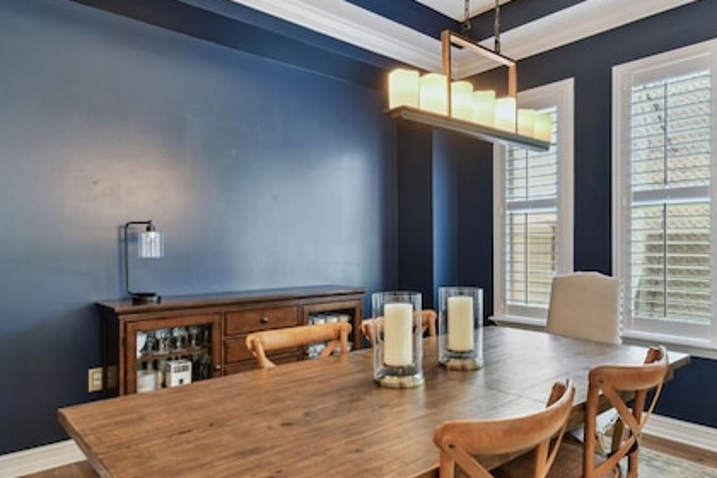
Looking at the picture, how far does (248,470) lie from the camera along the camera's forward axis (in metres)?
1.06

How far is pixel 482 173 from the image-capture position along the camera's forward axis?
4205 mm

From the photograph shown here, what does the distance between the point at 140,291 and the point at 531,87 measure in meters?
3.19

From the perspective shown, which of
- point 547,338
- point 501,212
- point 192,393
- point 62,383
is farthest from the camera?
point 501,212

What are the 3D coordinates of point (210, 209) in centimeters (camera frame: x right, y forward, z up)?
(-101, 351, 21)

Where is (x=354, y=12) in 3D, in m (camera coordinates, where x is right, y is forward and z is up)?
(-0.02, 3.34, 1.54)

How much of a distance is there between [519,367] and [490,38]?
2.85 metres

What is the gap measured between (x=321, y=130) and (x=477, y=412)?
3.11 metres

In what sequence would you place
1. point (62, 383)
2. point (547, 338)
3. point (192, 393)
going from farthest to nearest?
point (62, 383), point (547, 338), point (192, 393)

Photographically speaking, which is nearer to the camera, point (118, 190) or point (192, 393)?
point (192, 393)

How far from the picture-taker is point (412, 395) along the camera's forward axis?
1523 millimetres

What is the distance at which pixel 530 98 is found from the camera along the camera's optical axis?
378 cm

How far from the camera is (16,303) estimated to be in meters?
2.84

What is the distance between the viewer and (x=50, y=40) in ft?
9.63

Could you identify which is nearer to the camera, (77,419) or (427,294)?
(77,419)

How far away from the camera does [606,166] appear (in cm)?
330

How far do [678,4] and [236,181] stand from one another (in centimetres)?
317

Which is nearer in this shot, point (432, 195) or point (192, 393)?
point (192, 393)

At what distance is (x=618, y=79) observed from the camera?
323 centimetres

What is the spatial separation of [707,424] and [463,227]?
231cm

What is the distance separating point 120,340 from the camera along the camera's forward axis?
2.76m

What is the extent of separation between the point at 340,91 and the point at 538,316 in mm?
2478

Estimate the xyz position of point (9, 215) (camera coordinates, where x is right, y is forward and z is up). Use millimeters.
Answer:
(-1872, 2825, 125)
